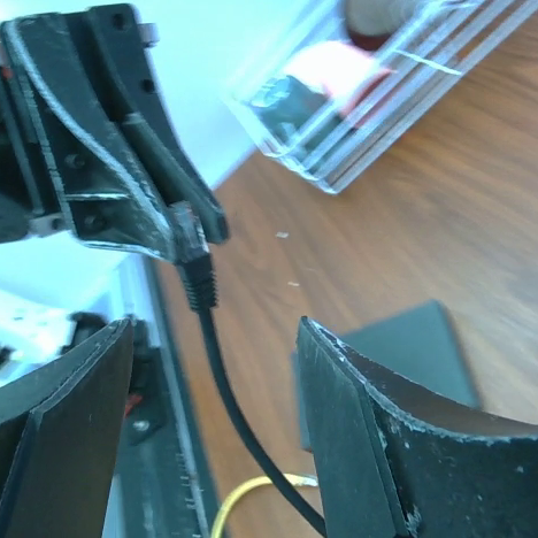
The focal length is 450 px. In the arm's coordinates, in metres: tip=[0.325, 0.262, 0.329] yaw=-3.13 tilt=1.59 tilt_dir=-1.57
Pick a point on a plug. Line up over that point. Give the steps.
Plug: at (194, 256)
Spot straight below the gripper: (493, 506)
Offset right in the image ≈ -0.004 m
Offset up in the image ≈ 0.027 m
Image right, in the arm's axes = (cos(yaw), sin(yaw)) = (cos(-3.13), sin(-3.13)) = (-1.000, -0.012)
Image up, in the arm's axes = (-sin(yaw), cos(yaw)) = (0.012, -1.000)
Move = offset right * image right + offset up * image up = -0.004 * (-1.000, -0.012) + 0.027 * (0.012, -1.000) = (0.004, -0.027) m
Goal = tip + move = (0.325, 0.262) + (0.004, -0.027) = (0.329, 0.235) m
Distance to move = sqrt(0.004^2 + (-0.027)^2) = 0.027 m
Already lined up (within 0.02 m)? 0.027 >= 0.02, so no
